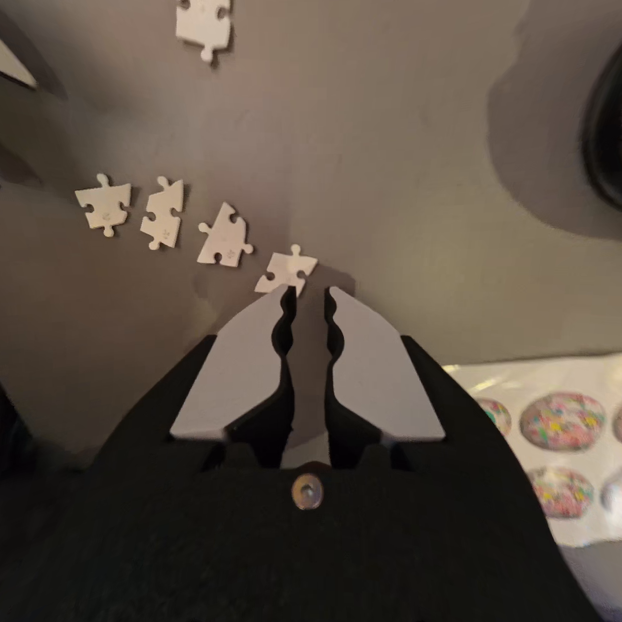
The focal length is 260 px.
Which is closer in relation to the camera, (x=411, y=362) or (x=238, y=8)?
(x=411, y=362)

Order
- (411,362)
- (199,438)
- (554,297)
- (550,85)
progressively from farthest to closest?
(554,297)
(550,85)
(411,362)
(199,438)

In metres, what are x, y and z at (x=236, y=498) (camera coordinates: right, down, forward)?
(-0.014, 0.034, 0.048)

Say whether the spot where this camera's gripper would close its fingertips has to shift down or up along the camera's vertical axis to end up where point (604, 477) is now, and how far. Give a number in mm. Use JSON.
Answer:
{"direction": "down", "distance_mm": 121}

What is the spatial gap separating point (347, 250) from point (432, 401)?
10.4 cm

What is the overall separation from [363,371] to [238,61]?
6.42 inches

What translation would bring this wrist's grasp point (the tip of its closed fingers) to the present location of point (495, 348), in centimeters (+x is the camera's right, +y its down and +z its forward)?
(11.3, 3.3, 1.7)

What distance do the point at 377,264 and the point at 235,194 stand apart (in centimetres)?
9.3

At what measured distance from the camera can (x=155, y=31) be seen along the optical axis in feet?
0.44

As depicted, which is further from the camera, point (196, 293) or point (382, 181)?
point (196, 293)

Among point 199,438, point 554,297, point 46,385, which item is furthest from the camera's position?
point 46,385

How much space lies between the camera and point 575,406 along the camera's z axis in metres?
0.16

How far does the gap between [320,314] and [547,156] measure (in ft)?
0.46

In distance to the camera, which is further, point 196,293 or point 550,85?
point 196,293

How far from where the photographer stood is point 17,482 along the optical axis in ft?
0.73

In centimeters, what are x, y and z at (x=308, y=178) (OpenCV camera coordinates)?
(-0.1, -7.4, 14.5)

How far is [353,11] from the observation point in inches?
4.72

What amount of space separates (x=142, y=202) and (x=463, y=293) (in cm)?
20.3

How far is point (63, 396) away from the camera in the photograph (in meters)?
0.22

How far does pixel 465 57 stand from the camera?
0.12 metres

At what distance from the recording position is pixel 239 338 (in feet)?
0.30

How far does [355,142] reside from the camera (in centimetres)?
13.7

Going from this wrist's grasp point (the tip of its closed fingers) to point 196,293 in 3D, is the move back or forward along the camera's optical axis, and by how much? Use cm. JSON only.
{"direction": "forward", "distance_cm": 3.4}

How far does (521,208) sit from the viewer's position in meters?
0.14

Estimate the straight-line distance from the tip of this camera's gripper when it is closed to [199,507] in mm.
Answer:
108

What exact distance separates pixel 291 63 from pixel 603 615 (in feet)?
1.49

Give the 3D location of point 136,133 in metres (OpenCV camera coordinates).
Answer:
(-0.101, -0.102, 0.150)
